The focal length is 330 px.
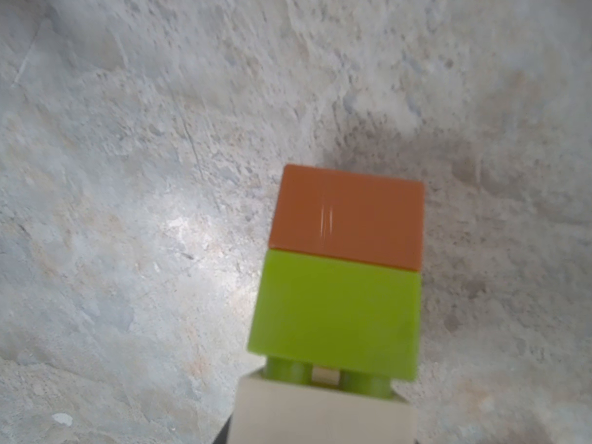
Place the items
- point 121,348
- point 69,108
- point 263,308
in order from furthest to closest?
point 121,348 > point 69,108 > point 263,308

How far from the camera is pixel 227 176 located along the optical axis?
0.346 feet

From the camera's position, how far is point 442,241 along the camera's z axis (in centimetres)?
10.0

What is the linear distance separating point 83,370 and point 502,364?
0.162 m

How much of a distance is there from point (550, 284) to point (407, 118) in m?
0.066

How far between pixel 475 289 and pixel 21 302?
169 mm

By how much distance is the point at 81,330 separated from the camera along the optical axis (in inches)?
5.23

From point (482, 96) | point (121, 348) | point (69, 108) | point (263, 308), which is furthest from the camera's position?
point (121, 348)

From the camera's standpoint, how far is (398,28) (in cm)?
8.6

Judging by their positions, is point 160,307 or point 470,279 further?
point 160,307

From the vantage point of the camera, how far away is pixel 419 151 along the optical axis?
9.4 cm

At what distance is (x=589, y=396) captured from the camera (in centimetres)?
10.5

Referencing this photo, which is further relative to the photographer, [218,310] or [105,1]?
[218,310]

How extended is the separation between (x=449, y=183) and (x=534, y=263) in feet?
0.119

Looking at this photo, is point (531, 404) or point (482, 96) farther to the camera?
point (531, 404)

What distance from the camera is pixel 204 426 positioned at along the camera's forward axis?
137 mm

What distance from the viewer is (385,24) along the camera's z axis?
0.284ft

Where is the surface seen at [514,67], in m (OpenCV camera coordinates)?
(0.057, -0.037, 0.084)

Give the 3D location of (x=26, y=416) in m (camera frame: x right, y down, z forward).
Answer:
(-0.122, 0.082, 0.152)

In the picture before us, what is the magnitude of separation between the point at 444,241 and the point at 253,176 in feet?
0.206

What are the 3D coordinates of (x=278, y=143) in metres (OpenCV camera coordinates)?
(-0.005, -0.022, 0.100)

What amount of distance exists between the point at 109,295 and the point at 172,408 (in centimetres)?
5.1

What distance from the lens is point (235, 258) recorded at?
0.370 ft
